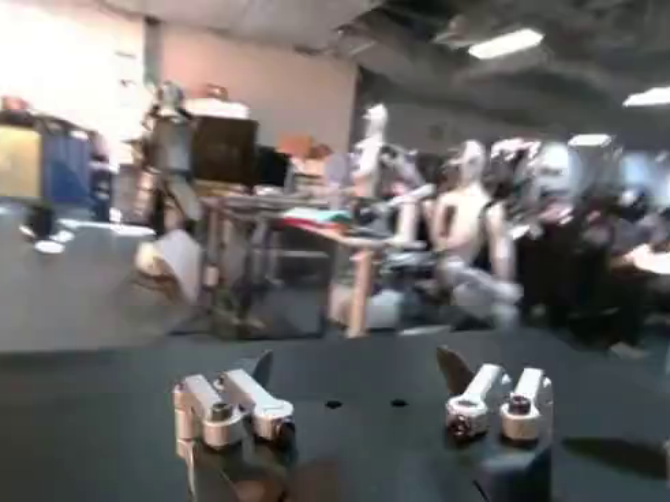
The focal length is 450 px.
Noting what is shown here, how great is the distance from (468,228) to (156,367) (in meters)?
1.75

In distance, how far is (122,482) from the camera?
0.35 meters

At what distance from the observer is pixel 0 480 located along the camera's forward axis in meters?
0.34

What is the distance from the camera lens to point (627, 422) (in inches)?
20.89

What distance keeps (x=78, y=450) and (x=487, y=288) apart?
182.8 centimetres

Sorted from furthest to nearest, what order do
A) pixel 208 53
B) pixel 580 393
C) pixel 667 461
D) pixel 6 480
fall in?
1. pixel 208 53
2. pixel 580 393
3. pixel 667 461
4. pixel 6 480

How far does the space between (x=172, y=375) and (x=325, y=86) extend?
6.25 metres

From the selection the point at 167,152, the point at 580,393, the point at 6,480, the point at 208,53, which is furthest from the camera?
the point at 208,53

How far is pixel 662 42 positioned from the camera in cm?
540.1

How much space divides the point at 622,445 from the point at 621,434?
0.082ft

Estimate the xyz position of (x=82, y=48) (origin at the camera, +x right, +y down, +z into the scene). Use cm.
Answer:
(-304.0, -243.9, 538.5)

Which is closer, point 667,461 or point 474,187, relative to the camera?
point 667,461

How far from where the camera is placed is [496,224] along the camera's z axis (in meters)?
2.00

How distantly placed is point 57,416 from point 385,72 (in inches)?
259.67

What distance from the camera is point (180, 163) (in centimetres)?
340.6

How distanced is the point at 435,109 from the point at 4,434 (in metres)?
6.53

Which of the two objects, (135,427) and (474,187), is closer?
(135,427)

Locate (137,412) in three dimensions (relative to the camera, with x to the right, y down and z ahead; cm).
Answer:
(-19.4, 15.8, 43.8)

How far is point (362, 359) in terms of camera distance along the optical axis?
61.1 cm

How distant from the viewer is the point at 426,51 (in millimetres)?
6226

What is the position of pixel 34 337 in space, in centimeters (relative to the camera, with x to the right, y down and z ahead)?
(-165.6, 47.8, 246.7)

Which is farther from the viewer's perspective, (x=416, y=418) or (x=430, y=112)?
(x=430, y=112)

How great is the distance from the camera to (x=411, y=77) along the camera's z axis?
20.743 ft
